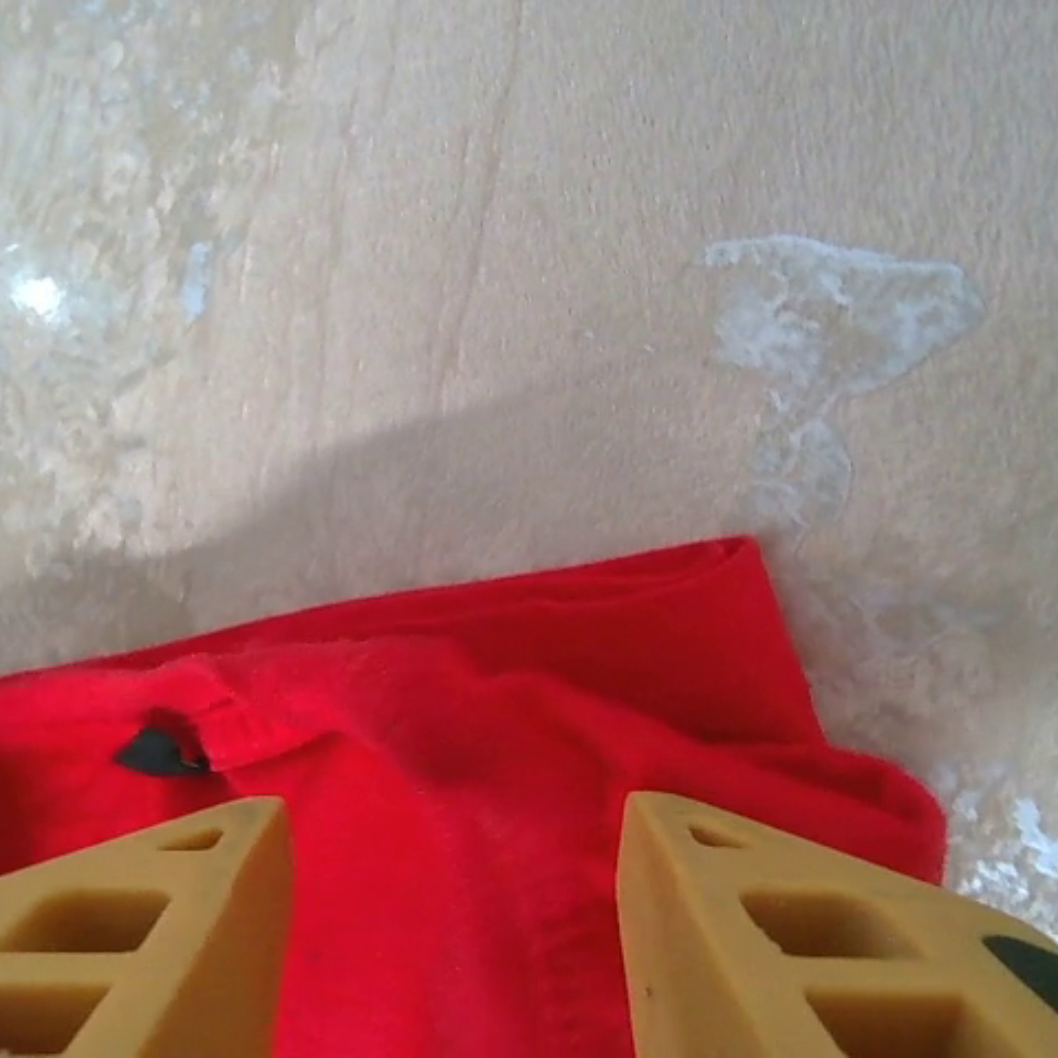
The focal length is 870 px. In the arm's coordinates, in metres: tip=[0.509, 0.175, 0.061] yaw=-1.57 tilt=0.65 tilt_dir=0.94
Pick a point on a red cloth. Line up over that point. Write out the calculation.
Red cloth: pixel (452, 739)
Going straight down, the gripper lands at: (575, 749)
Error right in the picture ≈ -0.016 m
Error up in the picture ≈ 0.000 m
Picture right, in the arm's axes = (cos(yaw), sin(yaw)) = (cos(-1.57), sin(-1.57)) = (0.001, -1.000)
Picture up, in the arm's axes = (-sin(yaw), cos(yaw)) = (1.000, 0.001)
Move = error right × picture right + error up × picture up = -0.016 × (0.001, -1.000) + 0.000 × (1.000, 0.001) = (0.000, 0.016) m
Target = tip + move = (0.509, 0.175) + (0.000, 0.016) = (0.509, 0.191) m
Length of the move = √(0.000² + 0.016²) = 0.016 m
Already lined up (within 0.02 m)? 0.016 < 0.02, so yes
